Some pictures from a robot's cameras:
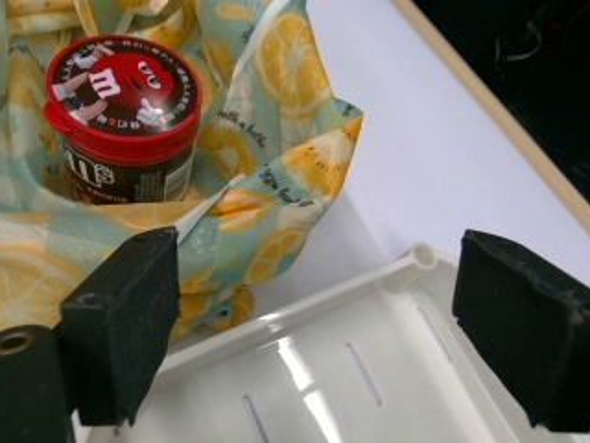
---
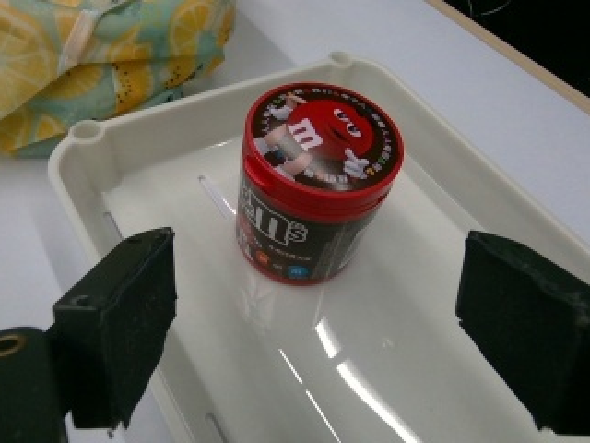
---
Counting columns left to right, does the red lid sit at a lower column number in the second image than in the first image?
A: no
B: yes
A
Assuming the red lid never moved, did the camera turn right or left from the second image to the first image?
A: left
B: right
B
